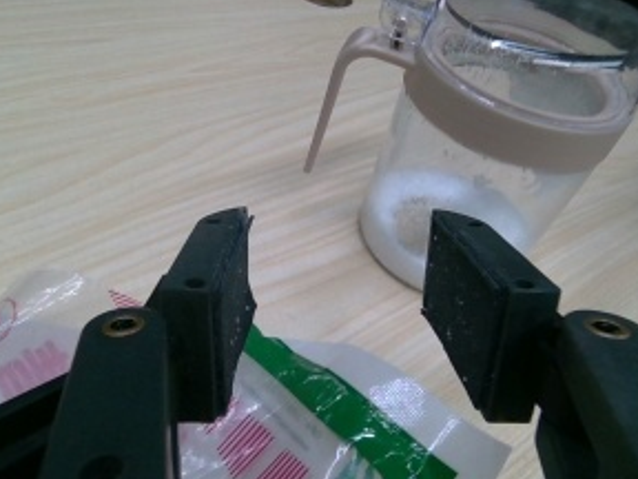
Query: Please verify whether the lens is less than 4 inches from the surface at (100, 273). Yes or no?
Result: no
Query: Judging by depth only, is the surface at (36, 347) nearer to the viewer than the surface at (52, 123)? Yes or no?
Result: yes
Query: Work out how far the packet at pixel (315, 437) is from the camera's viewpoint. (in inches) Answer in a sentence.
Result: In camera coordinates, the packet at pixel (315, 437) has a depth of 4.5 inches.
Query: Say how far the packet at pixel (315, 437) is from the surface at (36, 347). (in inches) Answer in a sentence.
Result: The Euclidean distance from the packet at pixel (315, 437) to the surface at (36, 347) measures 2.9 inches.
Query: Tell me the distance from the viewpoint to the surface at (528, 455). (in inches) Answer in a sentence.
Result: From the lens, the surface at (528, 455) is about 6.8 inches away.
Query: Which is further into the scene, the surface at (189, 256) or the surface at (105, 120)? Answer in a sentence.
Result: Of the surface at (189, 256) and the surface at (105, 120), the more distant from the viewpoint is the surface at (105, 120).
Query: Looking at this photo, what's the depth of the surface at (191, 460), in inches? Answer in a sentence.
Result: The distance from the camera to the surface at (191, 460) is 4.3 inches.
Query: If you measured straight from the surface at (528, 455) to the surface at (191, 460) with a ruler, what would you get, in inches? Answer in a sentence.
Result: As the crow flies, the surface at (528, 455) to the surface at (191, 460) is 4.9 inches.
